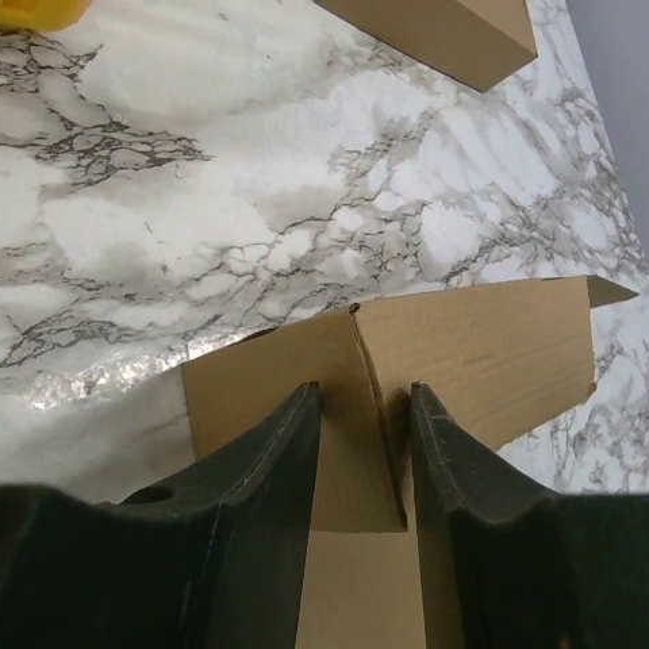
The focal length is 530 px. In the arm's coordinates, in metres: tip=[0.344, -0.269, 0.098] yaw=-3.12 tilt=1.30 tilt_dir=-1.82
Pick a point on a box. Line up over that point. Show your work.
Box: at (476, 41)
Where the gripper would land: (362, 397)
Error right in the image ~ 0.149 m
Error up in the image ~ 0.282 m
Image right, in the arm's axes = (cos(yaw), sin(yaw)) = (cos(-3.12), sin(-3.12)) = (-1.000, -0.022)
Image up, in the arm's axes = (-sin(yaw), cos(yaw)) = (0.022, -1.000)
Move = error right * image right + error up * image up = 0.149 * (-1.000, -0.022) + 0.282 * (0.022, -1.000) = (-0.143, -0.285) m
New position = tip + move = (0.344, -0.269) + (-0.143, -0.285) = (0.201, -0.554) m
Distance to move = sqrt((-0.143)**2 + (-0.285)**2) = 0.319 m
Already lined up (within 0.02 m)? 0.319 >= 0.02, so no
